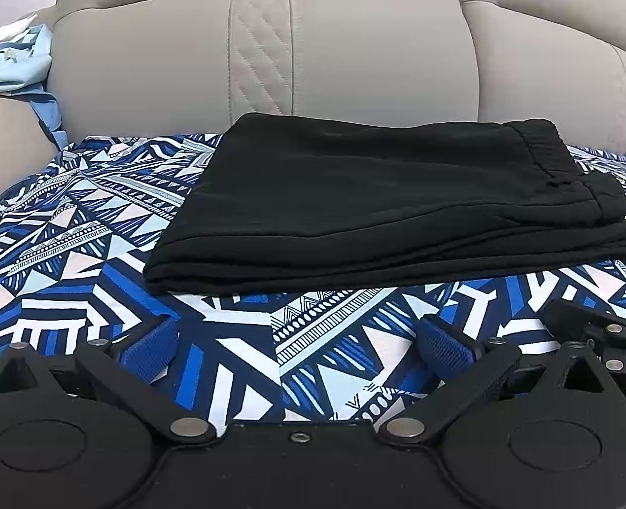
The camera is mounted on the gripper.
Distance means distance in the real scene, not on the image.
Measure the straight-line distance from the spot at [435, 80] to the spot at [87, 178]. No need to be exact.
18 inches
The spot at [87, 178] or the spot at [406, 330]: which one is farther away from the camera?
the spot at [87, 178]
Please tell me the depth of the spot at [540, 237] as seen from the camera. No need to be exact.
7 inches
